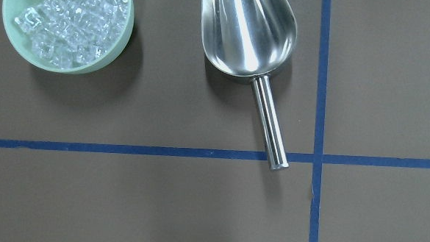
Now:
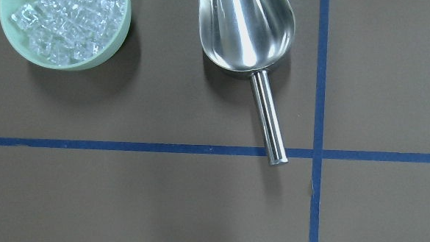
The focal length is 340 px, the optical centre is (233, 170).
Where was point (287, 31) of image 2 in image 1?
[289, 37]
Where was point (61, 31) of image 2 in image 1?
[64, 35]
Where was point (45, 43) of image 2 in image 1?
[48, 46]
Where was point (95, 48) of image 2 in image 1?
[97, 51]
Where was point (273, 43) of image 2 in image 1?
[274, 49]
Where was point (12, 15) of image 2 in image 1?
[16, 19]
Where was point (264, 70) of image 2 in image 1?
[265, 75]
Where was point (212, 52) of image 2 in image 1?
[214, 57]
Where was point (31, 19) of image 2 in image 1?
[35, 22]
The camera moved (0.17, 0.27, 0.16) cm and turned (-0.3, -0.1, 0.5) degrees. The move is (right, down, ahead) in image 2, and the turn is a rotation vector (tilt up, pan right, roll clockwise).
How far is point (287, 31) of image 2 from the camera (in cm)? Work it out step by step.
Same point in image 1: (289, 37)
Lens distortion: small
With the camera's turn undone = (289, 37) rotated by (0.3, 0.1, -0.5) degrees = (289, 34)
Disparity in y = 34 − 31 = 3 px, too small to triangulate
Depth by eye ≈ 34.4 cm
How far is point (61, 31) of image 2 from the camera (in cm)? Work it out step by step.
Same point in image 1: (64, 35)
Lens distortion: small
With the camera's turn undone = (64, 35) rotated by (0.3, 0.1, -0.5) degrees = (63, 35)
Disparity in y = 35 − 31 = 4 px, too small to triangulate
Depth by eye ≈ 36.0 cm
